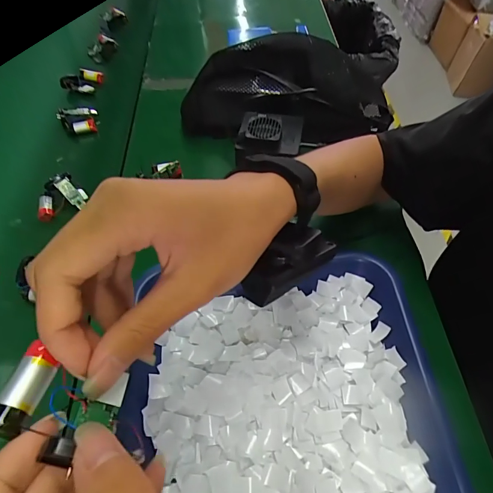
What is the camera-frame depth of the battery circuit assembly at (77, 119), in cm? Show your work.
Edges: (55, 114), (98, 114)
True span parallel to the image plane ≈ 6.1 cm
Span in pixels = 98 − 55 = 43 px
Focal length ≈ 350 px
Distance = focal length × true span / span in pixels = 350 × 6.1 / 43 = 49.7 cm
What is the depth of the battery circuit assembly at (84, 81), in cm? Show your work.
Edges: (61, 77), (101, 84)
True span parallel to the image plane ≈ 6.4 cm
Span in pixels = √((101 − 61)² + (84 − 77)²) = 41 px
Distance = focal length × true span / span in pixels = 350 × 6.4 / 41 = 54.6 cm
